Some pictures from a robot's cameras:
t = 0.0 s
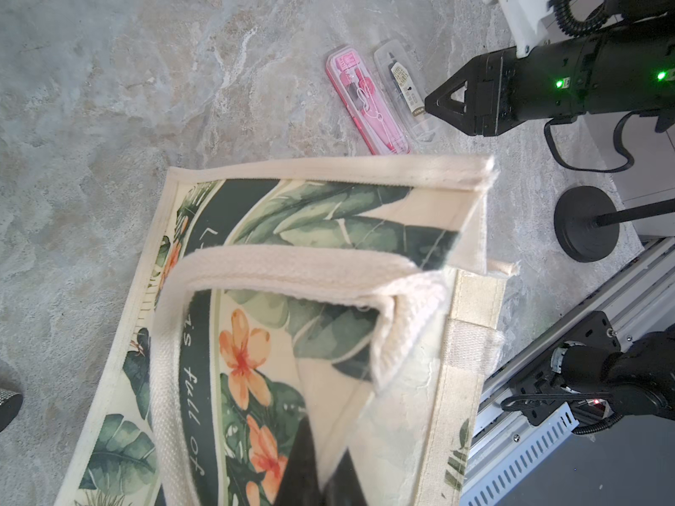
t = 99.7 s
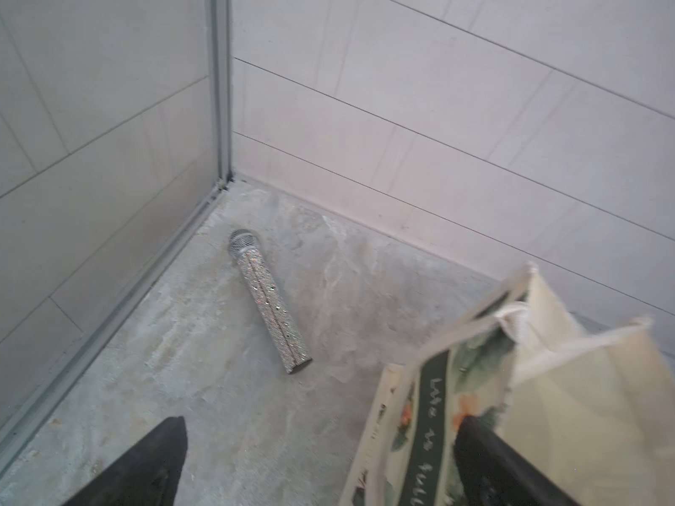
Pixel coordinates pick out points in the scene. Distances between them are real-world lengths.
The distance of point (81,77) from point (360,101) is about 35.0 centimetres.
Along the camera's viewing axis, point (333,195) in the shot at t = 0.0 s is 12.8 centimetres out.
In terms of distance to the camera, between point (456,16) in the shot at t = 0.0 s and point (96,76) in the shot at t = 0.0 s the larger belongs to point (456,16) in the shot at t = 0.0 s.
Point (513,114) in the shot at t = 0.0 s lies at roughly 29.9 centimetres from the camera.
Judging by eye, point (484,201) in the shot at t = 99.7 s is 52.6 centimetres from the camera.
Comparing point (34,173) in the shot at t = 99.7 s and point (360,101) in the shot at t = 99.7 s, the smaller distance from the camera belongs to point (34,173) in the shot at t = 99.7 s.
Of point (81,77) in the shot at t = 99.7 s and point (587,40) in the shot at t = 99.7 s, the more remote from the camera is point (587,40) in the shot at t = 99.7 s.
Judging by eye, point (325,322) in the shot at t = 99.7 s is 42.6 centimetres from the camera.
